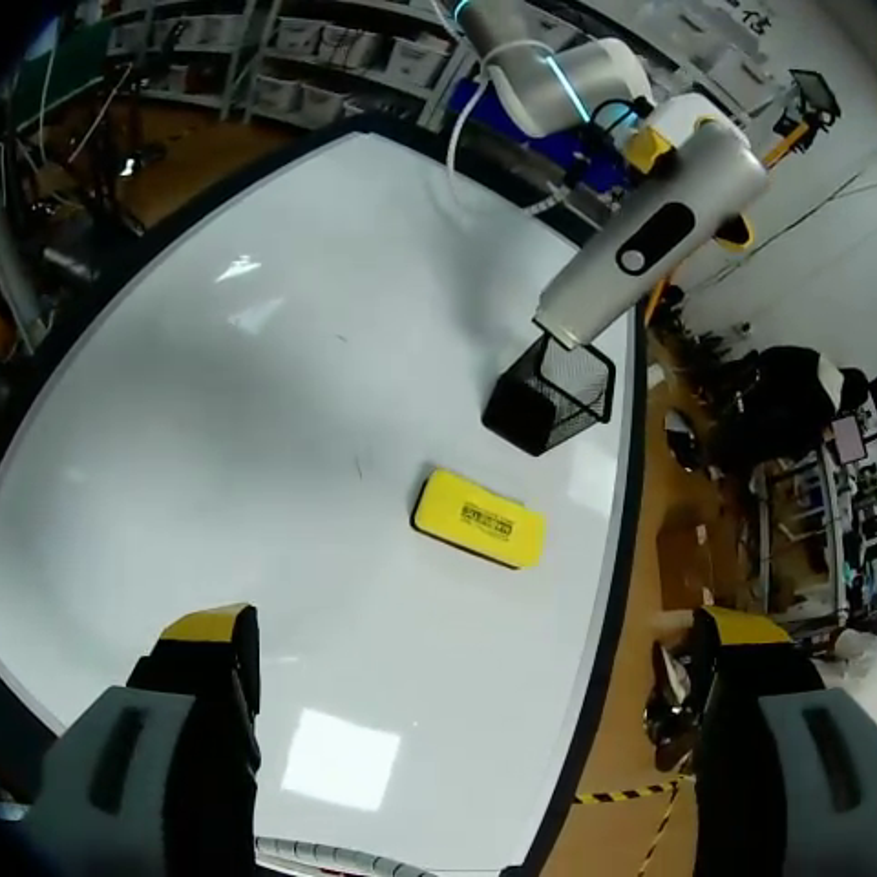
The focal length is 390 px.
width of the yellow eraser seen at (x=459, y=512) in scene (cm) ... 4.9
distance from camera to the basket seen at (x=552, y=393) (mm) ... 310
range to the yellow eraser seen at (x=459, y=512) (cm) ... 29.7
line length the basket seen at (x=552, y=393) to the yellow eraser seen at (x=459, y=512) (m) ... 0.122
